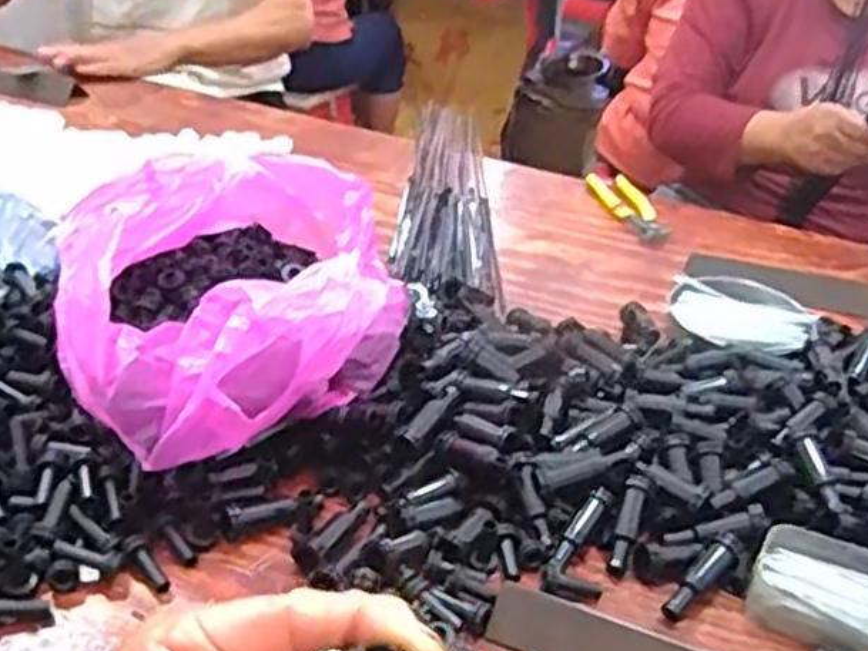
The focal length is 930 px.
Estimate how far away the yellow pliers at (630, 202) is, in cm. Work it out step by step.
Opposite edges: (593, 172), (662, 240)
True span parallel to the image plane ≈ 11.2 cm
Apparent span = √((662 − 593)² + (240 − 172)²) = 97 px
Distance from the camera = focal length × true span ÷ apparent span = 930 × 11.2 ÷ 97 = 107.4 cm
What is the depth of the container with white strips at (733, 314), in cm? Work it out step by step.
Opposite edges: (668, 302), (818, 324)
True span parallel to the image plane ≈ 14.0 cm
Apparent span = √((818 − 668)² + (324 − 302)²) = 152 px
Distance from the camera = focal length × true span ÷ apparent span = 930 × 14.0 ÷ 152 = 85.7 cm
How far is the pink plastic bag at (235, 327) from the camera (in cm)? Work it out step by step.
Opposite edges: (54, 307), (410, 307)
True span parallel to the image plane ≈ 24.9 cm
Apparent span = 410 − 54 = 356 px
Distance from the camera = focal length × true span ÷ apparent span = 930 × 24.9 ÷ 356 = 65.0 cm
